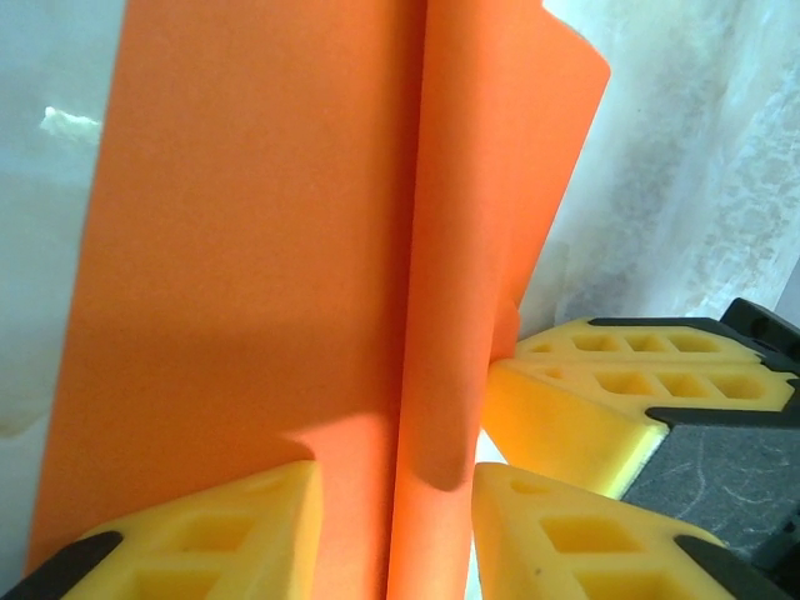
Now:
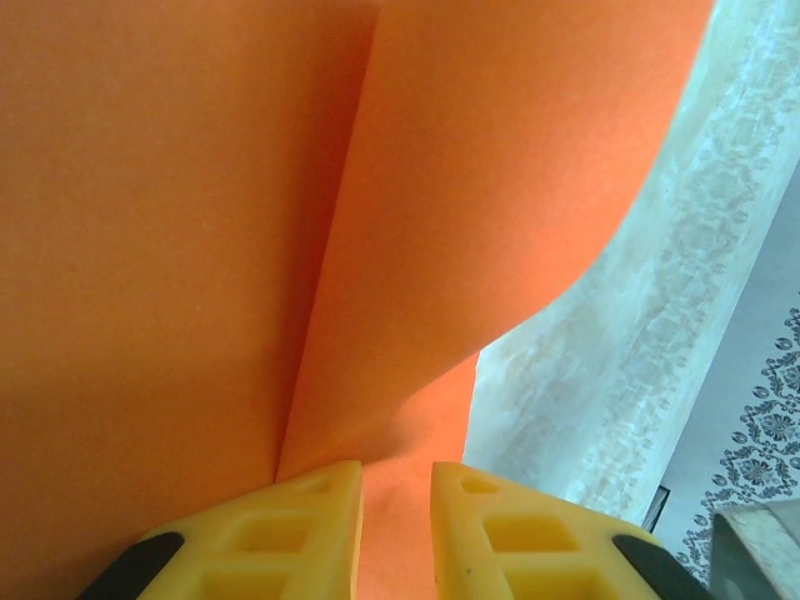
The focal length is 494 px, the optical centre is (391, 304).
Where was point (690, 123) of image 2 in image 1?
[738, 116]
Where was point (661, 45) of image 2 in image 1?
out of view
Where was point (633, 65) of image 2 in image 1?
out of view
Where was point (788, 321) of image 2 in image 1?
out of view
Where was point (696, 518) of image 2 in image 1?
hidden
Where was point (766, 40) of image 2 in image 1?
out of view
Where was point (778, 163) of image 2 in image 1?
out of view
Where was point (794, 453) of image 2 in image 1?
out of view
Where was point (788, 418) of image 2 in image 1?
out of view
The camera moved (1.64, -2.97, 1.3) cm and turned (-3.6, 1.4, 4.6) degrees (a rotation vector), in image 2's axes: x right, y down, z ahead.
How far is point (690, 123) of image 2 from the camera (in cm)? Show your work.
Same point in image 1: (738, 116)
Lens distortion: small
With the camera's turn undone = (738, 116) rotated by (3.6, -1.4, -4.6) degrees = (712, 56)
Disparity in y = 56 - 123 = -67 px
Pixels from centre = 56 - 304 = -248 px
Depth = (focal length * move down - pixels from centre * move ahead) / disparity = (494 * (-2.97) - (-248) * 1.3) / (-67) = (-1467.18 - (-322.4)) / (-67) = -1144.78 / (-67) = 17.1 cm
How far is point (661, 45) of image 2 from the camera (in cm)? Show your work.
Same point in image 1: out of view, so can't triangulate
Depth ≈ 6.4 cm
